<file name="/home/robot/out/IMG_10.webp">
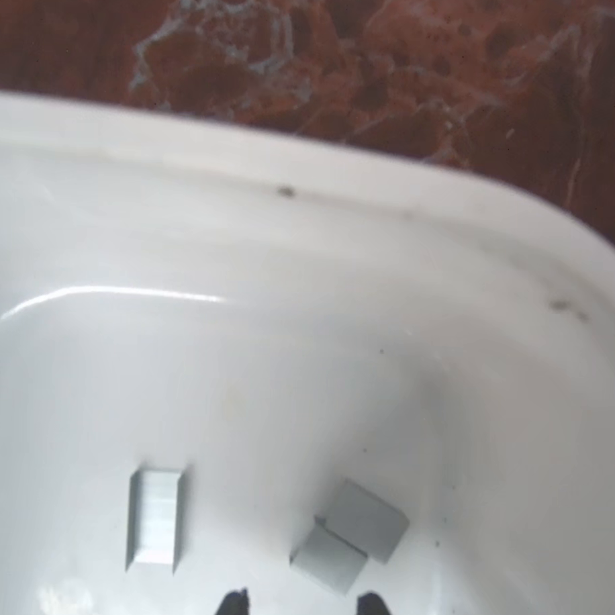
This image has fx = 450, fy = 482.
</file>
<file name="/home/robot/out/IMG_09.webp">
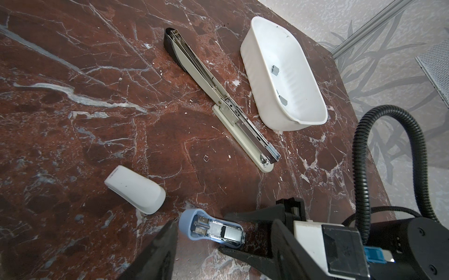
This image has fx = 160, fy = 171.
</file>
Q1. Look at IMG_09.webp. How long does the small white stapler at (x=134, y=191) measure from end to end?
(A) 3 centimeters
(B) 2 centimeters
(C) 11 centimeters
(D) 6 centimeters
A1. (D)

